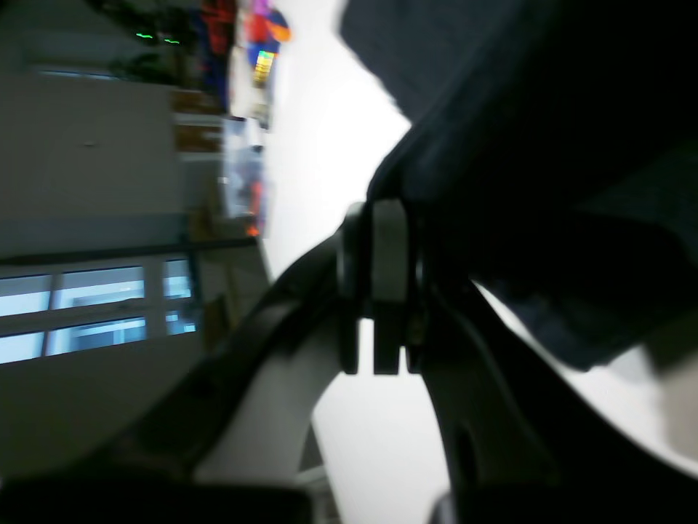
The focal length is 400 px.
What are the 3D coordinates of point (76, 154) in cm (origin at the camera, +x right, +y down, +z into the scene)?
(-220.8, -87.5, 340.9)

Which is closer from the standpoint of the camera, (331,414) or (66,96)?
(331,414)

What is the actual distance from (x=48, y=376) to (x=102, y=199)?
147.8 centimetres

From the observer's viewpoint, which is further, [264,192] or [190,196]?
[190,196]

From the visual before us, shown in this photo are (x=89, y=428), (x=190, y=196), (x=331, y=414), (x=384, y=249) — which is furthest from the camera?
(x=190, y=196)

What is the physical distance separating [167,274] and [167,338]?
0.99 meters

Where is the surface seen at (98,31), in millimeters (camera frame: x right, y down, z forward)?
(-2461, -2277, 4108)

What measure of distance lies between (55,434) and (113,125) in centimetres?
269.0

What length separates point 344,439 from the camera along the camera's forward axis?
1.769 ft

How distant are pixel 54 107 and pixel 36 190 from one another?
102.5 cm

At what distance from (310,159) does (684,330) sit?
0.46m

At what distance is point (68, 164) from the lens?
3.33 metres

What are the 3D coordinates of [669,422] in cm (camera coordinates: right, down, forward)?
(12.6, 6.3, 14.3)

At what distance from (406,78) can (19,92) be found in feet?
15.44

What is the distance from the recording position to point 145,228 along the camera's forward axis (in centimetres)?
321.1

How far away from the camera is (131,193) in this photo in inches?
128.05

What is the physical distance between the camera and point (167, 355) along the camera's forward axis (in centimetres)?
240.7

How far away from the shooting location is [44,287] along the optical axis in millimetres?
3068

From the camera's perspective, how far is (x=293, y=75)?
1.795ft

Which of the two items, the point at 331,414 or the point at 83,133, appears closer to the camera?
the point at 331,414

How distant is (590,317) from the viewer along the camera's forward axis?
137 mm

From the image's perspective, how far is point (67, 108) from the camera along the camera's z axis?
3.71 meters

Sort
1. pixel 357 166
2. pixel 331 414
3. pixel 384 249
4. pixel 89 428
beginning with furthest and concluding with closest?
1. pixel 89 428
2. pixel 331 414
3. pixel 357 166
4. pixel 384 249
